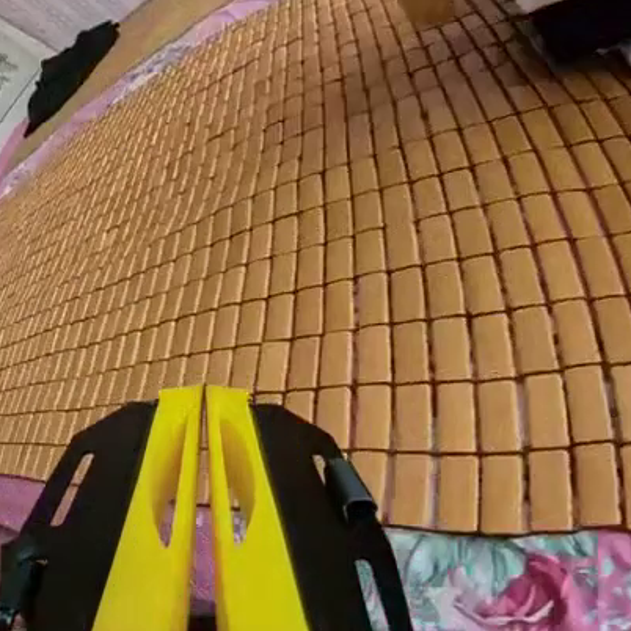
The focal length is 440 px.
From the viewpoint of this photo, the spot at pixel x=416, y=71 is 395 mm away.
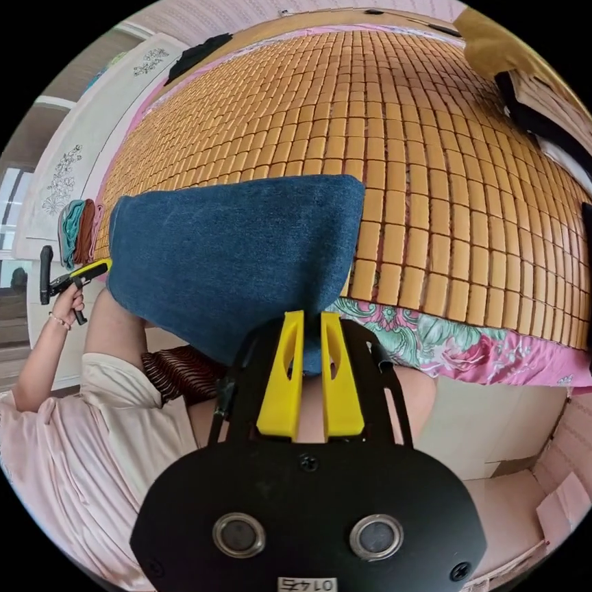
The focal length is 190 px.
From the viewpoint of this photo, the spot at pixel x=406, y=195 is 163 mm away.
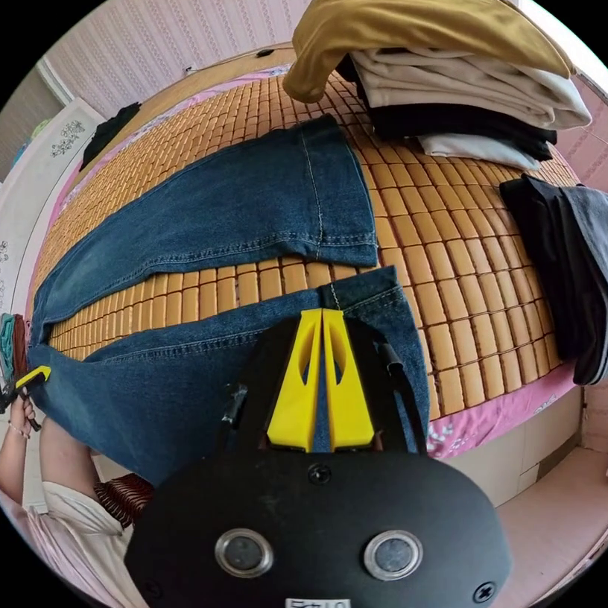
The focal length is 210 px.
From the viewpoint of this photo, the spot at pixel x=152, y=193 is 281 mm away.
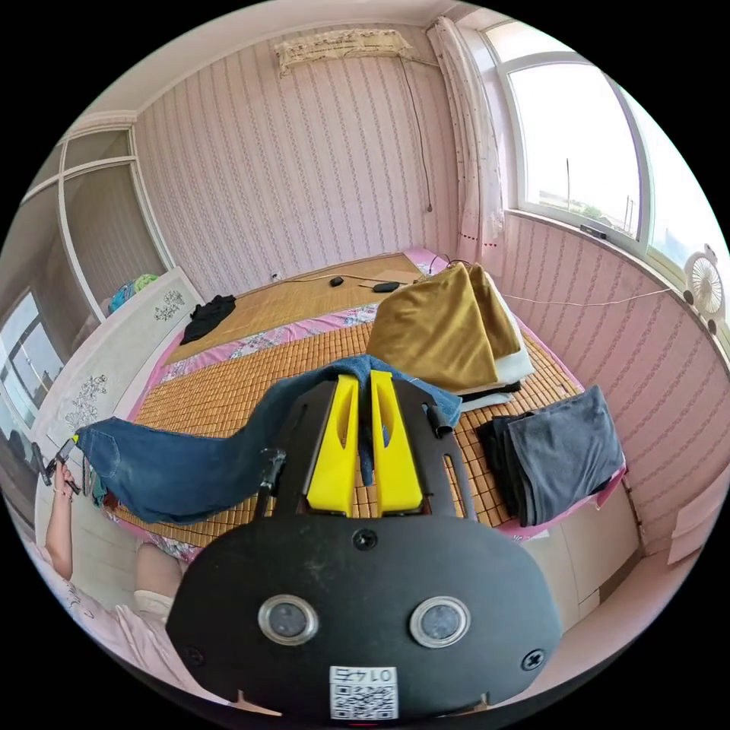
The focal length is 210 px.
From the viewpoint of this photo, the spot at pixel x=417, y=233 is 1531 mm away.
